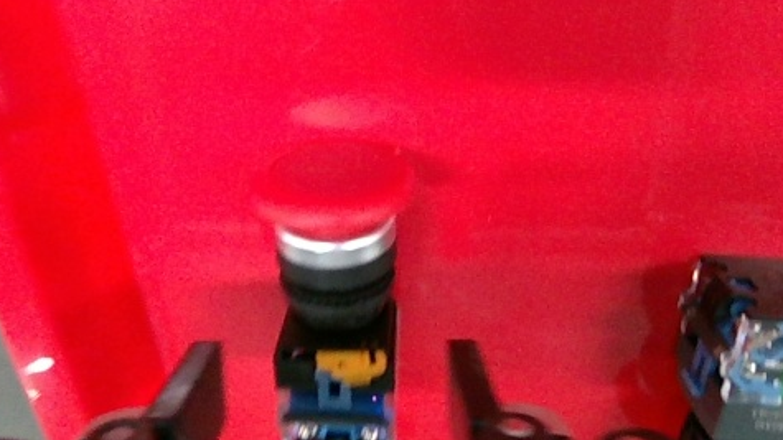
Q: fingertip offset to the red button in gripper frame? Reply in plain English. Answer: Measured from the fingertips in the gripper frame, the red button lies 0.0cm to the left, 5.7cm up and 1.6cm back.
